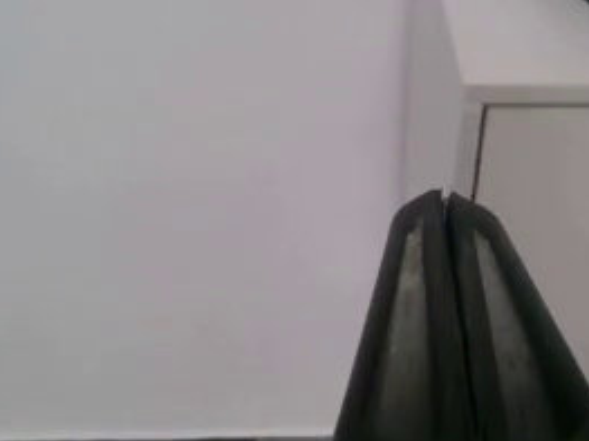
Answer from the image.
How far does the camera sit from point 578,43? (in metres)
=> 0.29 metres
how far away is point 23,130 from the camera in this shot
(in metres)
=> 0.59 metres
I need to know: is point 285,63 over 1 metre from the camera? Return a boolean.
=> false
For this image, determine the depth of point 180,312. (in metres)
=> 0.70 metres
What's the camera depth reading for point 139,254? (in metres)
=> 0.66 metres
Not the pixel distance, the real one: how far is point 578,43 from point 285,63? (in metres)
=> 0.28 metres
